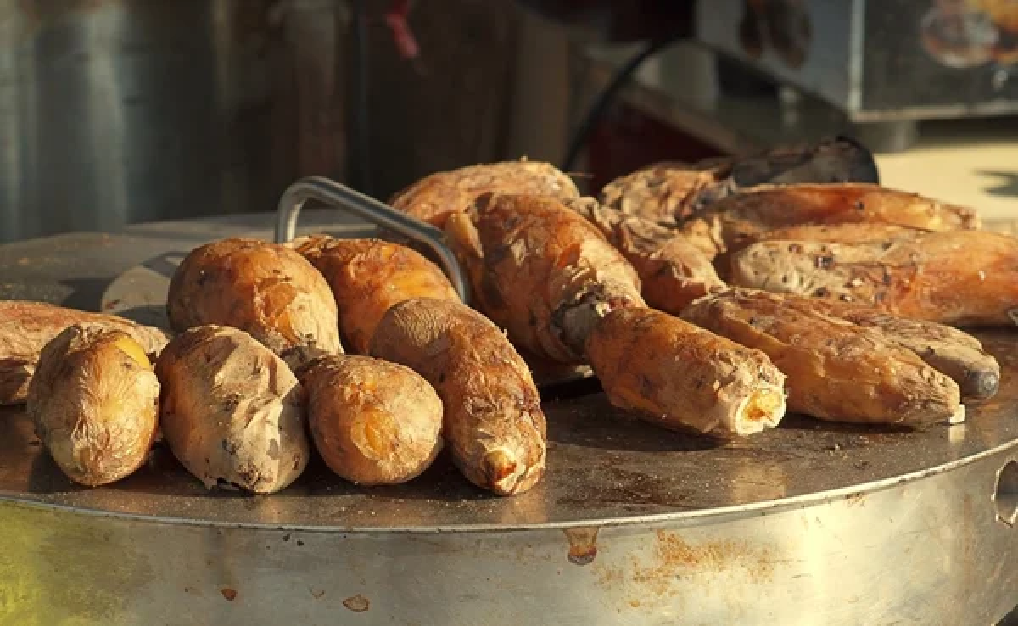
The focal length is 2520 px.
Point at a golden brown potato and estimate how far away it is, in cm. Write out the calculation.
Pixel: (815, 211)
Edges: (682, 224), (971, 211)
Apparent span = √((971 - 682)² + (224 - 211)²) = 289 px
Actual span ≈ 16.5 cm
Distance = focal length · actual span / apparent span = 2520 · 16.5 / 289 = 143.9 cm
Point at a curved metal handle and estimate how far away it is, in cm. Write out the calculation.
Pixel: (372, 216)
Edges: (285, 190), (465, 273)
Apparent span = √((465 - 285)² + (273 - 190)²) = 198 px
Actual span ≈ 10.8 cm
Distance = focal length · actual span / apparent span = 2520 · 10.8 / 198 = 137.5 cm
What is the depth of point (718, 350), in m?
1.22
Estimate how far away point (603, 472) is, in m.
1.20
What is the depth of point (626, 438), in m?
1.24
